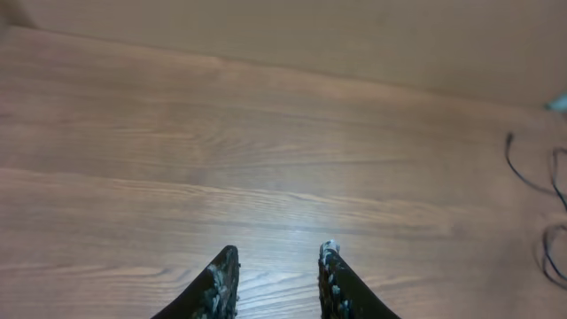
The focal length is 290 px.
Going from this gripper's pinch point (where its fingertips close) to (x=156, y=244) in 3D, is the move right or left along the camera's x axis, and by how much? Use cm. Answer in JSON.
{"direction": "left", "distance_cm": 23.1}

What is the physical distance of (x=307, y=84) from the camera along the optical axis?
786mm

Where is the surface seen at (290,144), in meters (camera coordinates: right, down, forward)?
(0.013, -0.035, 0.679)

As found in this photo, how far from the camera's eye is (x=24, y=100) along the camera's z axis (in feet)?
1.978

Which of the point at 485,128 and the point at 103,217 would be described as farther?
the point at 485,128

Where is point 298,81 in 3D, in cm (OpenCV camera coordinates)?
(3.7, -21.5, 78.5)

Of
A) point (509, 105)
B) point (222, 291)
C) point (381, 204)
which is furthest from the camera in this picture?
point (509, 105)

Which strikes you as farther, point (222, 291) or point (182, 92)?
point (182, 92)

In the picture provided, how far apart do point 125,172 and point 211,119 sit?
0.702 feet

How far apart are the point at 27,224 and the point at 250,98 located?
1.645ft

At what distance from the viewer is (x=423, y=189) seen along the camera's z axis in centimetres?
69.2

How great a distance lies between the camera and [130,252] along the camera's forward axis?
19.83 inches

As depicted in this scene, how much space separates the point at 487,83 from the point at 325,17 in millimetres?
554

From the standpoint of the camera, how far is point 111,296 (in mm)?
467

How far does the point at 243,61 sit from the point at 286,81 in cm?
13.0

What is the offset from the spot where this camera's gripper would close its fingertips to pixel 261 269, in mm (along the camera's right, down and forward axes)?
(-41, 170, 437)

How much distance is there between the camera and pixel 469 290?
591mm

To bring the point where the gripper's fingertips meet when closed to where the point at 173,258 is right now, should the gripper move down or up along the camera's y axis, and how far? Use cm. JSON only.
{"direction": "down", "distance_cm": 14.2}

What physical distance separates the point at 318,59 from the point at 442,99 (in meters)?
0.405

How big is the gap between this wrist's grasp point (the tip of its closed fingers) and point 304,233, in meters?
0.502

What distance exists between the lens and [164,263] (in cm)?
50.6

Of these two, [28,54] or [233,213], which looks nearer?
[233,213]

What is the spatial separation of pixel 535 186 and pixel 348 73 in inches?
23.24

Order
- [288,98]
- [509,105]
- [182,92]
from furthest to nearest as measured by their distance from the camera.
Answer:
[509,105] → [288,98] → [182,92]

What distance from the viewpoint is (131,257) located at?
501mm

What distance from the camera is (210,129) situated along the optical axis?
65.7 cm

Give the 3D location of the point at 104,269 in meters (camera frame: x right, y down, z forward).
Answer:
(-0.306, 0.186, 0.483)
